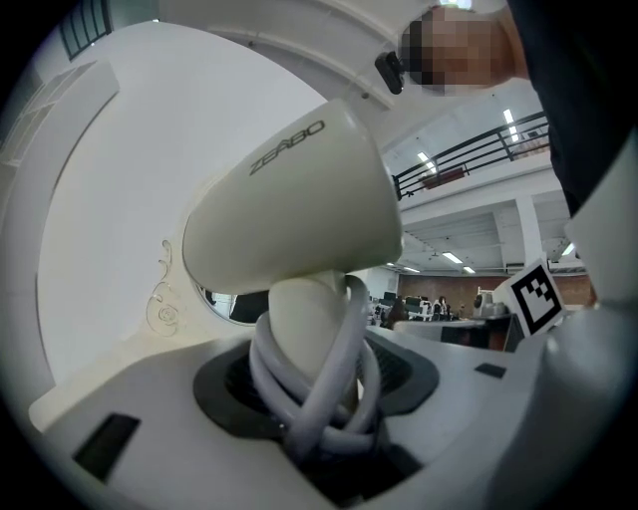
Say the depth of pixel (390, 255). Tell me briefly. Depth: 7.9 cm.
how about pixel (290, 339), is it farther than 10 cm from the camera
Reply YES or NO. NO.
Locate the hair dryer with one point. (289, 209)
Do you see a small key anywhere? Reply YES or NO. NO.
